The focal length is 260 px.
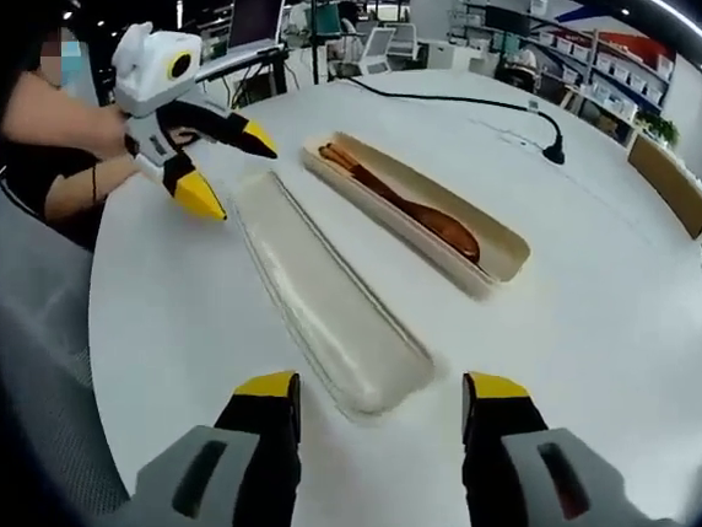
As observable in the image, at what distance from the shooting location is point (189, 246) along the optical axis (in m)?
0.203

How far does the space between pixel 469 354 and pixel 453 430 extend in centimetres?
4.6

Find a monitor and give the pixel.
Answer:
(257, 17)

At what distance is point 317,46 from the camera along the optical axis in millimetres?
1476

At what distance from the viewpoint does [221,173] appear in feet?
0.906

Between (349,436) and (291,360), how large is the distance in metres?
0.054

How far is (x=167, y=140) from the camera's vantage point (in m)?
0.158

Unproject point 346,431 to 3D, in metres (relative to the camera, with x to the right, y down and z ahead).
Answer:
(-0.004, 0.086, 0.113)

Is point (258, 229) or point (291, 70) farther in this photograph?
point (291, 70)

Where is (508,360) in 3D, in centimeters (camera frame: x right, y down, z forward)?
(9.3, 5.9, 12.6)

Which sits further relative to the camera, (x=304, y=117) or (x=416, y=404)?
(x=304, y=117)

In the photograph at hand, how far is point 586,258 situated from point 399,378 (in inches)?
8.04

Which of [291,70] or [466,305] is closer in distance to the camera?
[466,305]

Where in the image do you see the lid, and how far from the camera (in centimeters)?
(325, 299), 16.2 centimeters

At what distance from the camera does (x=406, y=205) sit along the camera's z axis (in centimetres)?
19.3

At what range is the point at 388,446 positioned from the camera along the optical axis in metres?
0.106

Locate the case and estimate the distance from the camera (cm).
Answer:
(454, 199), 18.4 cm

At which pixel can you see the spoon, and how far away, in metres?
(442, 229), 0.172 metres

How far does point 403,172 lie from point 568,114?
79.9 cm

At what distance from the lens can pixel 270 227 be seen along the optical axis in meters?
0.206

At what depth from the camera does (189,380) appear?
0.427 ft
